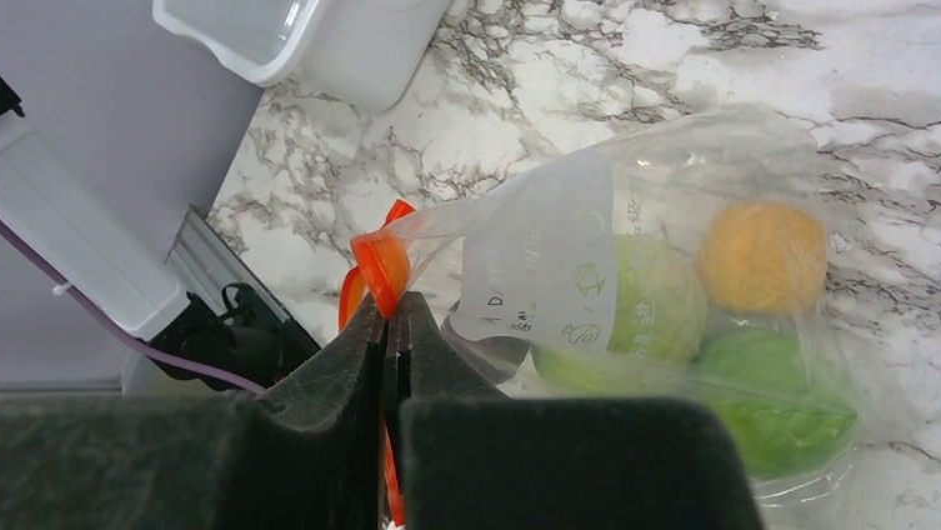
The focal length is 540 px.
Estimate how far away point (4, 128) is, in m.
0.341
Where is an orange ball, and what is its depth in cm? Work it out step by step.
Pixel: (764, 254)
Edge pixels: (699, 257), (826, 257)
Size in the image = 826 - 699 = 127 px
Physical size ≈ 6.9 cm
Distance = focal length · physical size / size in the image = 540 · 6.9 / 127 = 29.3 cm
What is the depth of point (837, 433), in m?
0.253
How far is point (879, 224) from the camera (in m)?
0.280
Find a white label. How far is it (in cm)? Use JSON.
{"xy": [520, 295], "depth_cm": 18.4}
